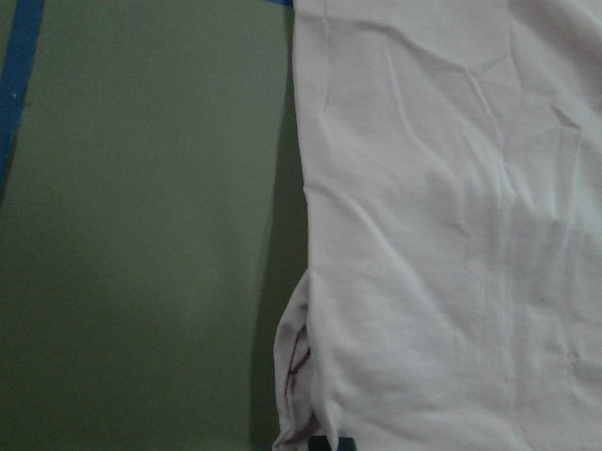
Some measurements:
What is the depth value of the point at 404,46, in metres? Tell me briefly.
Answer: The camera is separated from the point at 404,46 by 0.20 metres.
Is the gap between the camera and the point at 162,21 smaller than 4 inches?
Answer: no
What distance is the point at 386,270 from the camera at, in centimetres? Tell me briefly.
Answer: The point at 386,270 has a depth from the camera of 18 centimetres.
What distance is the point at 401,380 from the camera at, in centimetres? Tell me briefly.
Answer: In this image, the depth of the point at 401,380 is roughly 18 centimetres.
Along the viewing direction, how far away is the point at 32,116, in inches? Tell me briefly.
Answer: Measured from the camera, the point at 32,116 is 7 inches away.
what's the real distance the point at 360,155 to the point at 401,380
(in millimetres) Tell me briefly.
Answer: Between the point at 360,155 and the point at 401,380, the distance is 95 millimetres.
